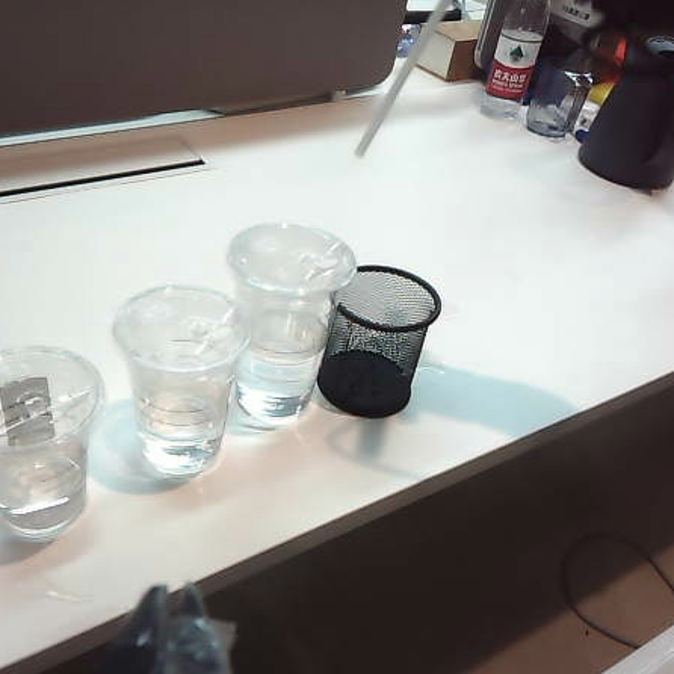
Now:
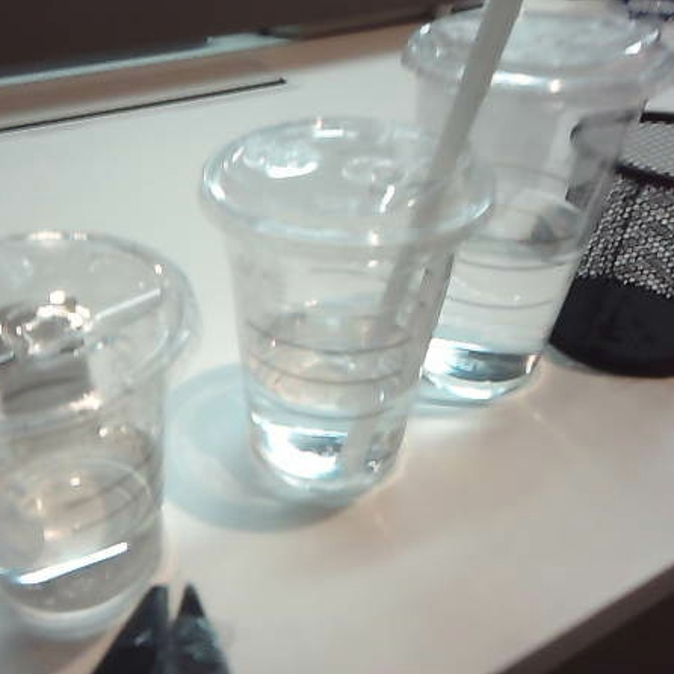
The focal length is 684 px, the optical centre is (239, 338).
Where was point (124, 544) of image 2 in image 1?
[67, 498]
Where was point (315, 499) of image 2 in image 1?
[169, 478]
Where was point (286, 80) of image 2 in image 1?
[204, 161]
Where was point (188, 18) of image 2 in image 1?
[133, 102]
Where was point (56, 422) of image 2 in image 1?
[40, 446]
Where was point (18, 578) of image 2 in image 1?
[12, 511]
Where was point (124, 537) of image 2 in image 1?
[67, 494]
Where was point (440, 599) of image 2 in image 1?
[221, 529]
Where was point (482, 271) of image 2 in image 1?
[264, 362]
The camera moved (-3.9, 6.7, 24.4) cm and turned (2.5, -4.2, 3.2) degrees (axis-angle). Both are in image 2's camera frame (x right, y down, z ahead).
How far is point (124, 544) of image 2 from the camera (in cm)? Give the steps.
Same point in image 1: (67, 498)
Lens distortion: small
Without the rotation = (67, 498) rotated by (-2.5, 4.2, -3.2) degrees = (128, 535)
Disparity in y = 535 - 544 = -9 px, too small to triangulate
Estimated depth: about 21.9 cm
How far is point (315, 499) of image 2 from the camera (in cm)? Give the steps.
Same point in image 1: (169, 478)
Lens distortion: small
Without the rotation = (169, 478) rotated by (-2.5, 4.2, -3.2) degrees = (228, 511)
Disparity in x = 228 - 315 = -87 px
Pixels from centre = 228 - 239 = -11 px
Depth = (focal length * move right - pixels from centre * move ahead) / disparity = (684 * (-3.9) - (-11) * 24.4) / (-87) = (-2667.6 - (-268.4)) / (-87) = -2399.2 / (-87) = 27.6 cm
